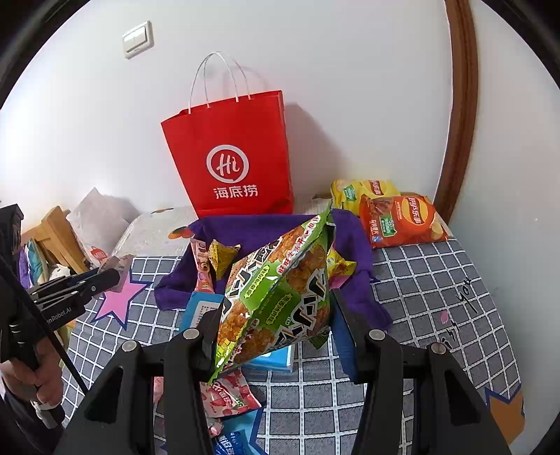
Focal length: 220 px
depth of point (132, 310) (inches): 13
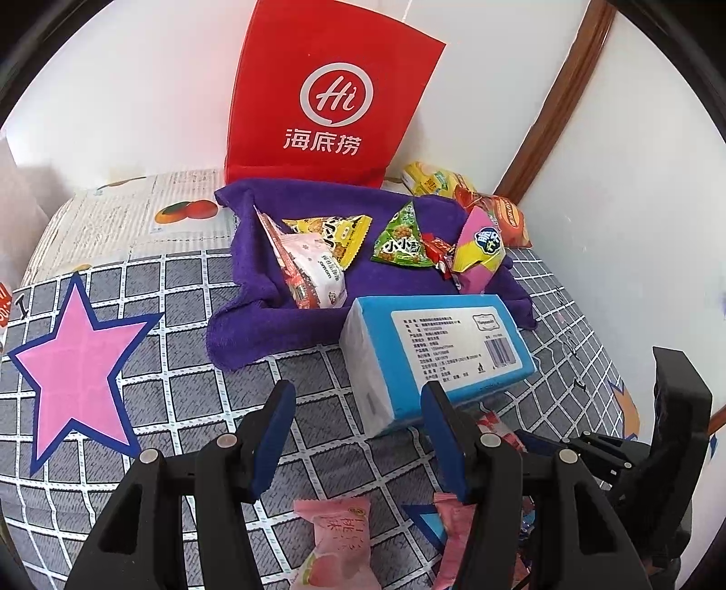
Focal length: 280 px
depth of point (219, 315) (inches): 7
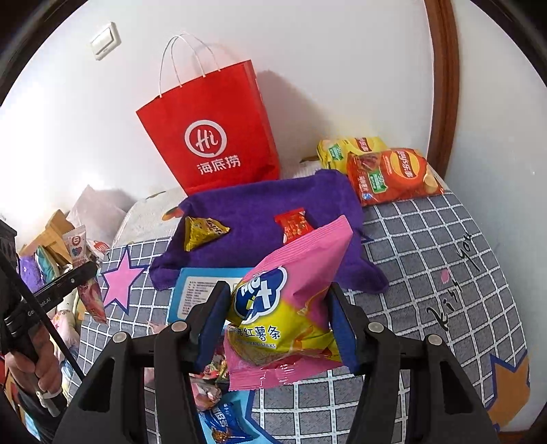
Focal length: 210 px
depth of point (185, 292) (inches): 10
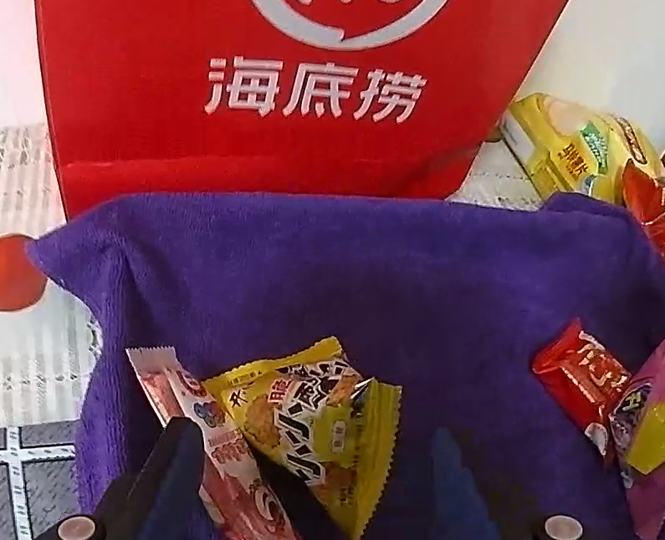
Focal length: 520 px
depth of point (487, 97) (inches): 9
